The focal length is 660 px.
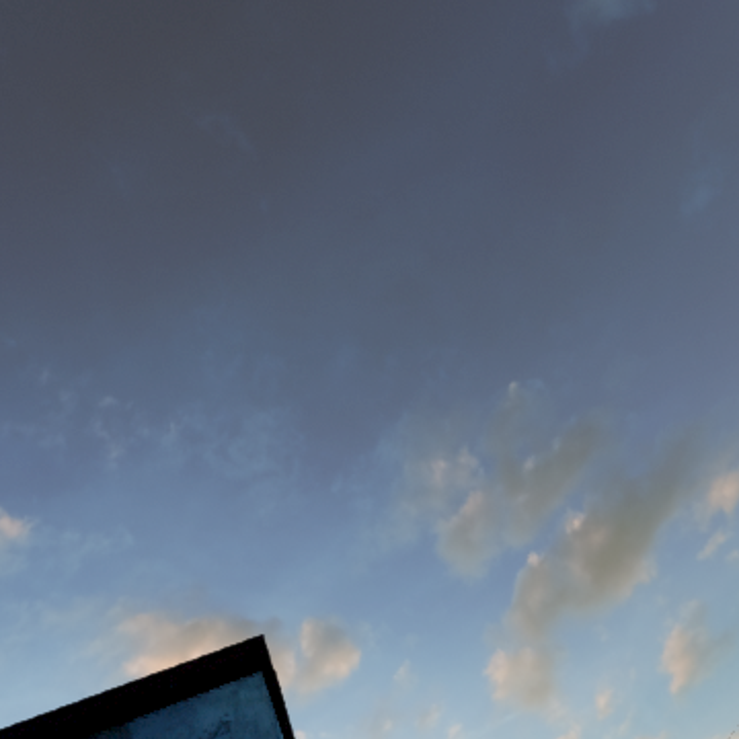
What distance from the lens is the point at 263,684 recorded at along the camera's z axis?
4993 millimetres

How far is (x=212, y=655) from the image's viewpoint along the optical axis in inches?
203

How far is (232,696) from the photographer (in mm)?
4940

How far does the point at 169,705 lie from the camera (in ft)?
16.2
